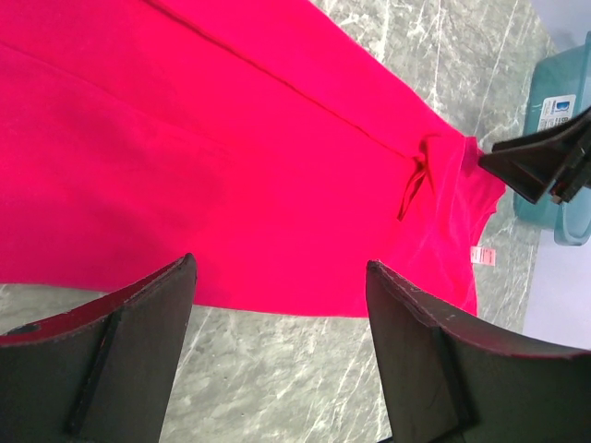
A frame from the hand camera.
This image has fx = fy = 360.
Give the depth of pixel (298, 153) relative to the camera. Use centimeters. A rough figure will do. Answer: 32 cm.
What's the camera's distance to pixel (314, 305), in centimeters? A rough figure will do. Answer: 35 cm.
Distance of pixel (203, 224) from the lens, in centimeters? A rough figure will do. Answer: 27 cm.
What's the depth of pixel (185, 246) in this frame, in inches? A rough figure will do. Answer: 10 in.
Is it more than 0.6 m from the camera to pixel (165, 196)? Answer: No.
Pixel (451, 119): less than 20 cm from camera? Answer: No.
